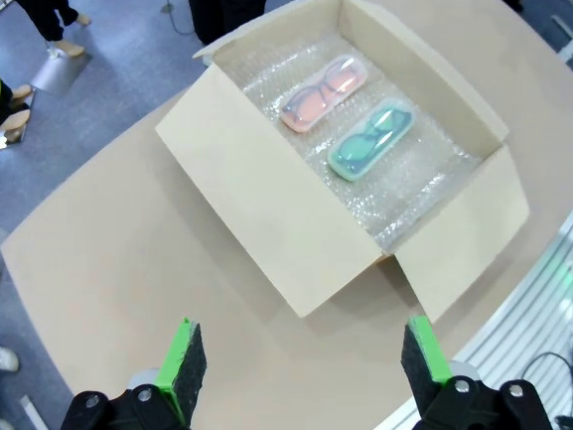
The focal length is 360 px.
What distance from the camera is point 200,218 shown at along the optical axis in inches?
19.98

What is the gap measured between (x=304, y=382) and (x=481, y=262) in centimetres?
29.1

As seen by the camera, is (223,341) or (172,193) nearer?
(223,341)

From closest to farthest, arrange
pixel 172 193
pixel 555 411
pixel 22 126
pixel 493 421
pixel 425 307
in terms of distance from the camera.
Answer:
1. pixel 493 421
2. pixel 425 307
3. pixel 172 193
4. pixel 555 411
5. pixel 22 126

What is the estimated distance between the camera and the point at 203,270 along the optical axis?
0.49 metres

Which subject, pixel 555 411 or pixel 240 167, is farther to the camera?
pixel 555 411

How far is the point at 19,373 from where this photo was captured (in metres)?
1.25

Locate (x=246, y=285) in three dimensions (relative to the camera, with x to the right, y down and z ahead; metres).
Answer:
(-0.055, 0.096, 0.485)

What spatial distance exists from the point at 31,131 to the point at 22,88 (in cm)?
30.5

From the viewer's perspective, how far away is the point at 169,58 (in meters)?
1.67

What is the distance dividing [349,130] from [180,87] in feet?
4.34

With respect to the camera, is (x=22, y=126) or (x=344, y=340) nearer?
(x=344, y=340)

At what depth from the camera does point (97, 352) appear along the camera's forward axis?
45.1 centimetres

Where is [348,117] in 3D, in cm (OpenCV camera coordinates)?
(9.7, -15.4, 54.9)

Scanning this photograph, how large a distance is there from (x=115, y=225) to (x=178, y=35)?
5.244ft

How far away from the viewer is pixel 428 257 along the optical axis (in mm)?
406

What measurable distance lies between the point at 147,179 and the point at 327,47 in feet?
1.23

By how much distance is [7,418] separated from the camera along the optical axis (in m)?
1.17

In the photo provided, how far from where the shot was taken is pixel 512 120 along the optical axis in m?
0.57

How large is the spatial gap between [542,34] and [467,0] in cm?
195.3

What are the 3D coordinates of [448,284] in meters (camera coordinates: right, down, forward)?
(0.206, 0.087, 0.421)

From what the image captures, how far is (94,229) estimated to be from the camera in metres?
0.50

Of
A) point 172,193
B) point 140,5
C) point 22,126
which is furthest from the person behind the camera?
point 140,5
